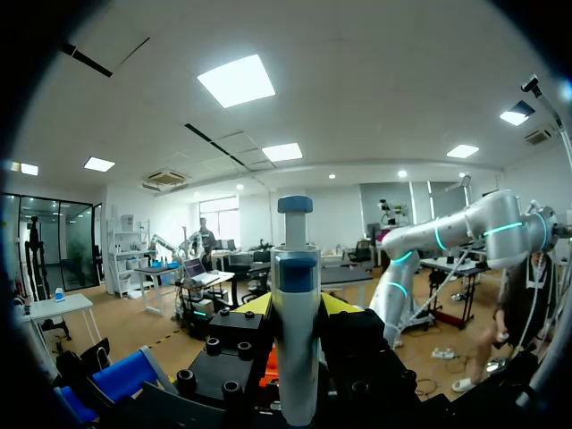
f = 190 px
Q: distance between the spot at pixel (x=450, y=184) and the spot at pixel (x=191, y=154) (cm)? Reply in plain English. The estimated distance from the spot at pixel (x=191, y=154) to the spot at pixel (x=450, y=184) is 724 cm.
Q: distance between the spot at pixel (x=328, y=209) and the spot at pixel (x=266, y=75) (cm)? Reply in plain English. The estimated distance from the spot at pixel (x=266, y=75) to the spot at pixel (x=328, y=209) is 424 cm.
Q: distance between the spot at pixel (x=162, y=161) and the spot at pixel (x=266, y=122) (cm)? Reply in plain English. The estimated distance from the spot at pixel (x=266, y=122) to the spot at pixel (x=162, y=161) is 204 cm.
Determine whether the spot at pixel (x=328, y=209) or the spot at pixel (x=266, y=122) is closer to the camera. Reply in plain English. Of the two, the spot at pixel (x=328, y=209) and the spot at pixel (x=266, y=122), the one nearest the camera is the spot at pixel (x=266, y=122).
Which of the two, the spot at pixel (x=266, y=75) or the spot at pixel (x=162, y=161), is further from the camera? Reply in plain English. Comparing how far the spot at pixel (x=266, y=75) and the spot at pixel (x=162, y=161) are from the camera, the farther is the spot at pixel (x=162, y=161).
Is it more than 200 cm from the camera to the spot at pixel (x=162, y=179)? Yes
